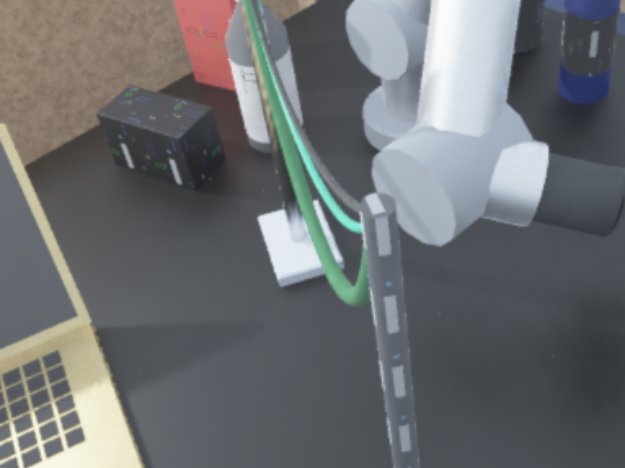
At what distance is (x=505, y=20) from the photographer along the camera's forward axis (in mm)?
631

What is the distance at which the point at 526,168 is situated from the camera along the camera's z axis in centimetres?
64.2

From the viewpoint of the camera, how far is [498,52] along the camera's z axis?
63.5 cm

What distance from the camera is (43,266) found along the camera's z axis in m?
0.789

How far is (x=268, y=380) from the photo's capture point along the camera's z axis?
0.743 metres

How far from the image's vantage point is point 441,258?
0.818 metres

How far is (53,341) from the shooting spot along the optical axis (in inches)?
31.30

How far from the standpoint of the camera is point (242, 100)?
36.89 inches

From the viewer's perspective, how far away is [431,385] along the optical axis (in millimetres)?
715
